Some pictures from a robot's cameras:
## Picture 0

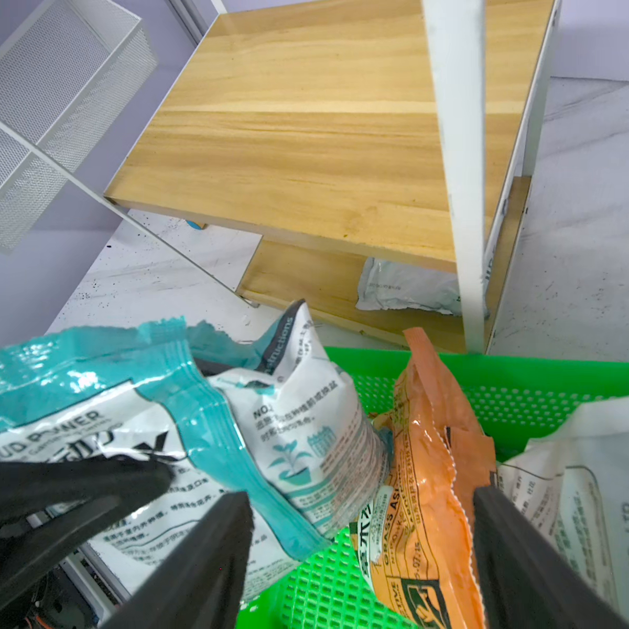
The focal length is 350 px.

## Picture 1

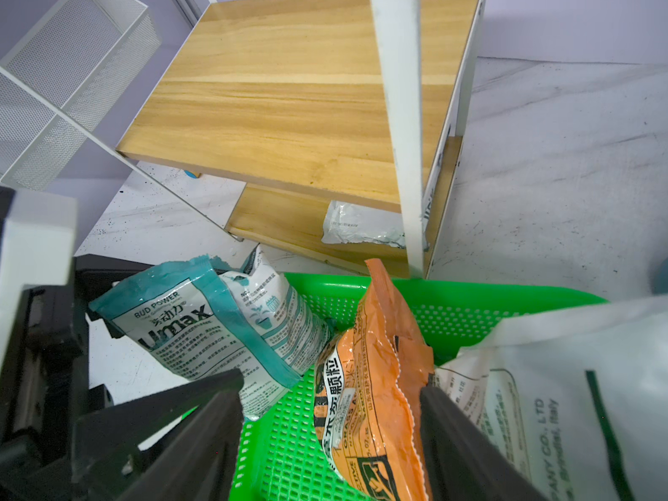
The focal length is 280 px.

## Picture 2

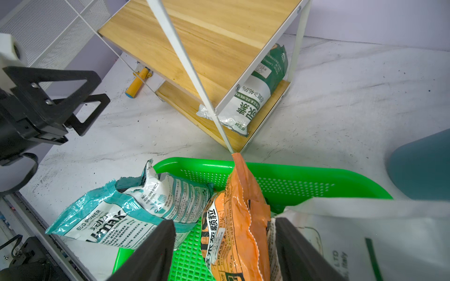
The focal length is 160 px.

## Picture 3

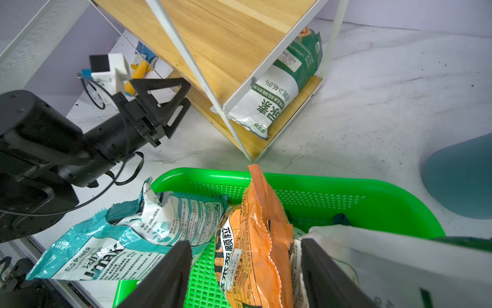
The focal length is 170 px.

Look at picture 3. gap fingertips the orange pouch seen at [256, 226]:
7.3 cm
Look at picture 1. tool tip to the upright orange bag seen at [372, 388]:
9.6 cm
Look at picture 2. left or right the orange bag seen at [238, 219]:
right
